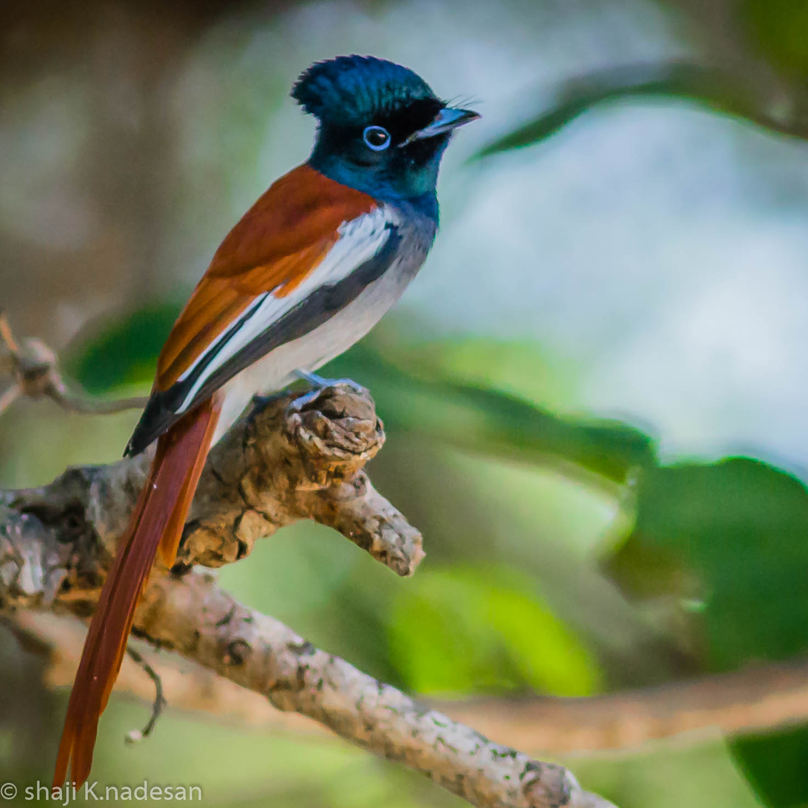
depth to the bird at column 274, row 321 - 11.7in.
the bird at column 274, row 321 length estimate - 7.2in.
